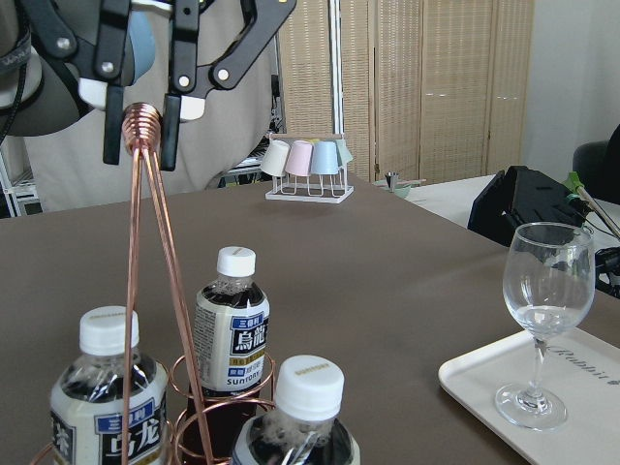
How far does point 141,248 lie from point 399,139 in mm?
1477

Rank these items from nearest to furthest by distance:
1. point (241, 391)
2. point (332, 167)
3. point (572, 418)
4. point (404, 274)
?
point (241, 391) < point (572, 418) < point (404, 274) < point (332, 167)

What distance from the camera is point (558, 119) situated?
283.3 centimetres

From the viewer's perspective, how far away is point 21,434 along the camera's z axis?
0.48 meters

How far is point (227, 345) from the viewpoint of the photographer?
35.8 cm

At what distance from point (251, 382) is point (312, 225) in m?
0.69

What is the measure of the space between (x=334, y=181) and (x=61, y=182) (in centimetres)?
119.0

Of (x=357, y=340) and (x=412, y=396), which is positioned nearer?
(x=412, y=396)

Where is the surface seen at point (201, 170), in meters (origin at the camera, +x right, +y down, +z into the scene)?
(-0.476, -0.264, 1.936)

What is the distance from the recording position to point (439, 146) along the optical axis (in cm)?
231.5

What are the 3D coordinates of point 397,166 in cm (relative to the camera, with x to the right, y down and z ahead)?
(41.7, -31.4, 216.2)

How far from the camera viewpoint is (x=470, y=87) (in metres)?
2.27

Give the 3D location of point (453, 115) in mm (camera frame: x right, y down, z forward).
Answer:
(728, -589, 2287)

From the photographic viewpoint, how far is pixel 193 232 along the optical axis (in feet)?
3.48

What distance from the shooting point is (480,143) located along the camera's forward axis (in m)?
2.39

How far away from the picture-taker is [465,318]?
643mm

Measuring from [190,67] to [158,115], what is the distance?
2.9 cm

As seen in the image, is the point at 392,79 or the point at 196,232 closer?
the point at 196,232

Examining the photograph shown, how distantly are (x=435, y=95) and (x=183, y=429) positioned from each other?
7.089 ft

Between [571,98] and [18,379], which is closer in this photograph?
[18,379]

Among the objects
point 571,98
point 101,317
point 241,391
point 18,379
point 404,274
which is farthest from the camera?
point 571,98

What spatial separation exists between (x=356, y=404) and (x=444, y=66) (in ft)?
6.73

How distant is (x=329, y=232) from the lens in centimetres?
100.6
